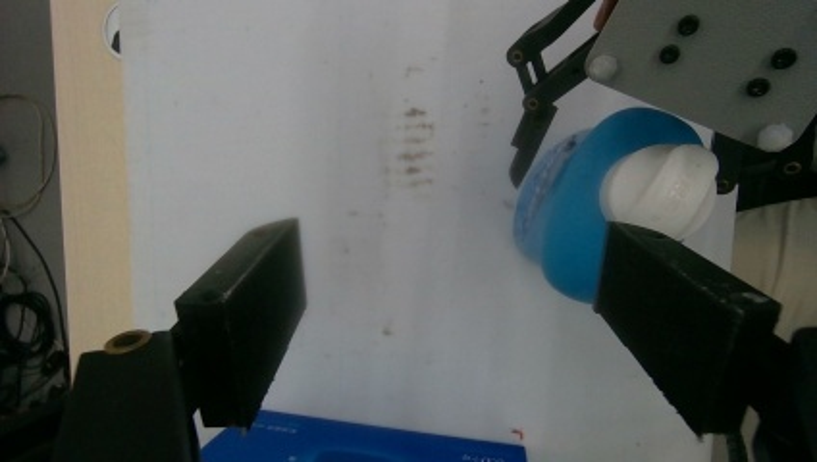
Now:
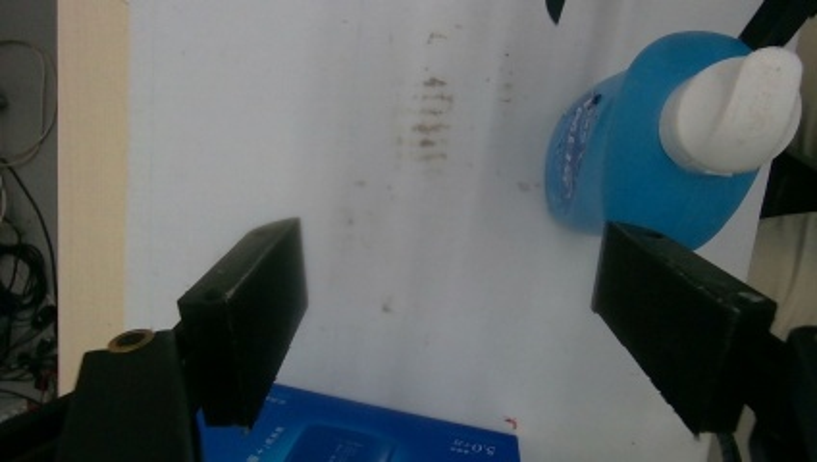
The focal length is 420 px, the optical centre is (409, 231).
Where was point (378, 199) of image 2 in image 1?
[371, 226]
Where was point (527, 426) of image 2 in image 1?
[533, 436]
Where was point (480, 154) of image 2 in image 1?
[464, 177]
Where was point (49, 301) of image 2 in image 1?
[57, 346]
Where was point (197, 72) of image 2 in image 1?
[190, 119]
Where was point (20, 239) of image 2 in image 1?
[25, 288]
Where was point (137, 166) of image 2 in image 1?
[138, 213]
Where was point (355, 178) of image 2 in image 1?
[347, 208]
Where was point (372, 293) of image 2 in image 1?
[372, 317]
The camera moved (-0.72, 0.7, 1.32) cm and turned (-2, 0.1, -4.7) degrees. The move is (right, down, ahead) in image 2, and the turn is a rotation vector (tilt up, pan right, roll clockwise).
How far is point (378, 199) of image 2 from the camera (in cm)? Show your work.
Match in image 1: (371, 226)
Lens distortion: small
With the camera's turn undone = (371, 226) rotated by (2, -0.1, 4.7) degrees = (371, 208)
Shift in y = 208 - 199 = 9 px, too small to triangulate
Depth ≈ 33.3 cm
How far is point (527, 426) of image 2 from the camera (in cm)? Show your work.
Match in image 1: (533, 436)
Lens distortion: small
With the camera's turn undone = (533, 436) rotated by (2, -0.1, 4.7) degrees = (514, 427)
Shift in x = 514 - 527 = -13 px
Pixels from centre = 514 - 409 = 105 px
Depth = (focal length * move right - pixels from centre * move ahead) / shift = (420 * (-0.72) - 105 * 1.32) / (-13) = (-302.4 - 138.6) / (-13) = -441 / (-13) = 33.9 cm
